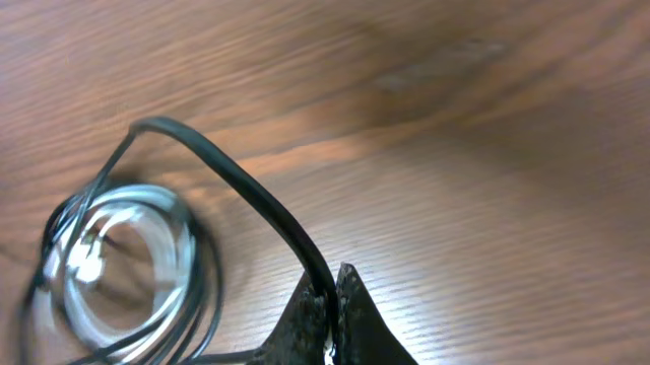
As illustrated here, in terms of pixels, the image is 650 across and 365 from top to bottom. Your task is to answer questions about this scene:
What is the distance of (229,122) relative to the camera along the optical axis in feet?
0.796

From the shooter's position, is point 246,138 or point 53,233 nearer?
point 246,138

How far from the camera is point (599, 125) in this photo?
202 millimetres

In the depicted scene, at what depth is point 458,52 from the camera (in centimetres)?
21.8

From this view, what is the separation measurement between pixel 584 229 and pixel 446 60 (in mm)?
137

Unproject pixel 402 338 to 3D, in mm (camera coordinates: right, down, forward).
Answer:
(53, 104, 216)

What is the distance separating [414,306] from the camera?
0.709 ft

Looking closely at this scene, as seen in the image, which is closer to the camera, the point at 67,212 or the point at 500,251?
the point at 500,251

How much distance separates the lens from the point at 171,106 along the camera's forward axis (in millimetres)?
251

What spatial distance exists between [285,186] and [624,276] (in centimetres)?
21.7

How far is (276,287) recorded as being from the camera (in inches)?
9.13

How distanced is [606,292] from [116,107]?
36.3 cm

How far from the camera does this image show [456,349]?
21.1 centimetres

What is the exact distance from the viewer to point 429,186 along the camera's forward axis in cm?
21.8

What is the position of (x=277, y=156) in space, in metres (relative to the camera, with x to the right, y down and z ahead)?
(-0.031, -0.017, 0.236)

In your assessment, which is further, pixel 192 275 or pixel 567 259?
pixel 192 275

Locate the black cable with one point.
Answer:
(254,203)

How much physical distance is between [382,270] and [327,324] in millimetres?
159
